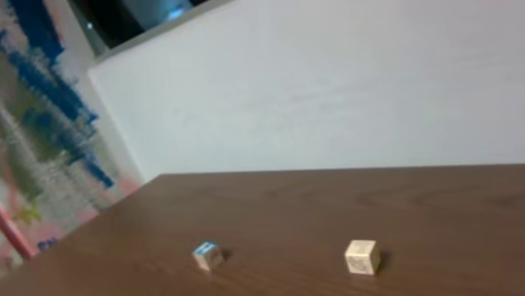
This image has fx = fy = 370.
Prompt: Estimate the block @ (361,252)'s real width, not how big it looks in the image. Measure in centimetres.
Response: About 4.0 centimetres.

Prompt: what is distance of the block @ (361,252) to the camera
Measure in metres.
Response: Maybe 0.426 metres.

